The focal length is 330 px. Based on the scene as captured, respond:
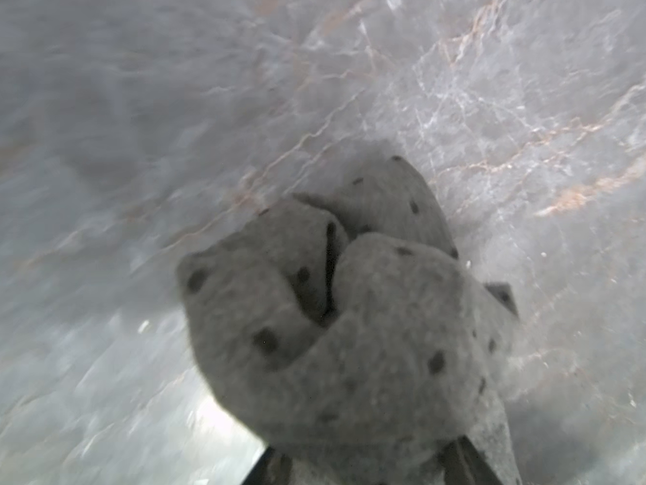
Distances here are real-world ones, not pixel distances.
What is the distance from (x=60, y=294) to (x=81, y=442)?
0.177ft

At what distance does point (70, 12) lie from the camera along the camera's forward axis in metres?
0.102

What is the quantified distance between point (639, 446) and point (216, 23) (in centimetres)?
36.2

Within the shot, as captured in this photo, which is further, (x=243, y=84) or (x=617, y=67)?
(x=617, y=67)

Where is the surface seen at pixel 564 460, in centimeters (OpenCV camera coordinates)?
(16.4, 13.9, 19.6)

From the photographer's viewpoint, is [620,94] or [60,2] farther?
[620,94]

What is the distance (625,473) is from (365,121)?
1.042 ft

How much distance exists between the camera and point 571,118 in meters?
0.140

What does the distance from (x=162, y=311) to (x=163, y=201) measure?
0.037 metres

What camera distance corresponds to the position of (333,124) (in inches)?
4.78

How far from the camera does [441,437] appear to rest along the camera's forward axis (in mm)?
69

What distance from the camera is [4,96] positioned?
4.11 inches

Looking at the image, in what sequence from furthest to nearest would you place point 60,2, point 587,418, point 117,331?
point 587,418, point 117,331, point 60,2

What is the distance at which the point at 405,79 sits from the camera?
0.402 ft

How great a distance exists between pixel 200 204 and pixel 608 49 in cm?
18.8

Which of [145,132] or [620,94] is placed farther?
[620,94]

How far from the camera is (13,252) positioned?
0.113 m

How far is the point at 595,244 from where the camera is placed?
16.0 cm

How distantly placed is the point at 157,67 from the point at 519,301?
17.8 centimetres

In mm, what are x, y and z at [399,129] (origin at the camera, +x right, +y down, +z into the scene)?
(31, -41, 126)

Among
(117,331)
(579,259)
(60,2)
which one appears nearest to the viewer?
(60,2)

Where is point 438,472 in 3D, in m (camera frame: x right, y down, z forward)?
(0.030, 0.056, 0.080)

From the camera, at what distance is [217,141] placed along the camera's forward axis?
11.6 centimetres
